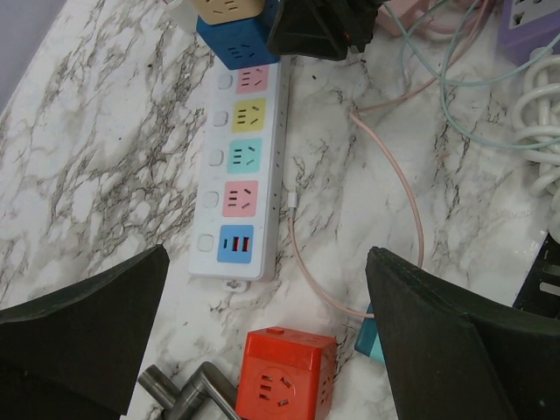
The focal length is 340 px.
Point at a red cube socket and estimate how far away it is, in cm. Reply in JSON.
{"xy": [289, 363], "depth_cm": 23.9}
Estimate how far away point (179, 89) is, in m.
0.414
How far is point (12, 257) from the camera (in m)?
0.455
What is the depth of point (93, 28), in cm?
50.2
